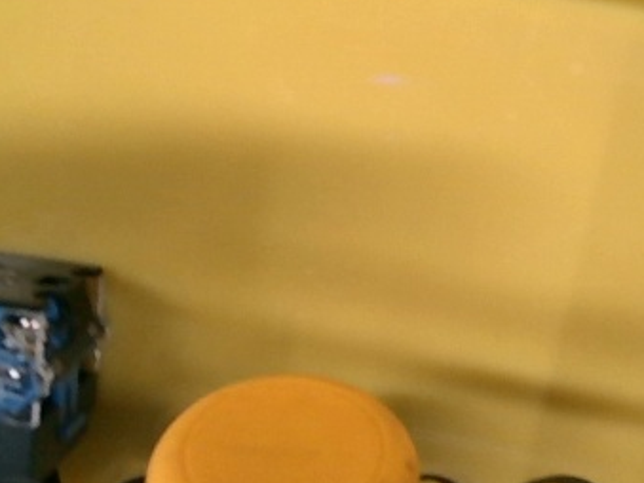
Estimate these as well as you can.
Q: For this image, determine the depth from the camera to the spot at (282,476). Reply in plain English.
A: Estimated at 10.9 centimeters.
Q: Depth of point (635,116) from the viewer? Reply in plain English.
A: 15.1 centimeters or so.
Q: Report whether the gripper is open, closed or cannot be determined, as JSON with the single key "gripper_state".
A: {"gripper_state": "cannot be determined"}
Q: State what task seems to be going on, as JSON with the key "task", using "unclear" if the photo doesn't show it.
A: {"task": "unclear"}
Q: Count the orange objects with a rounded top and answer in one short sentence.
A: There is one orange object with a rounded top.
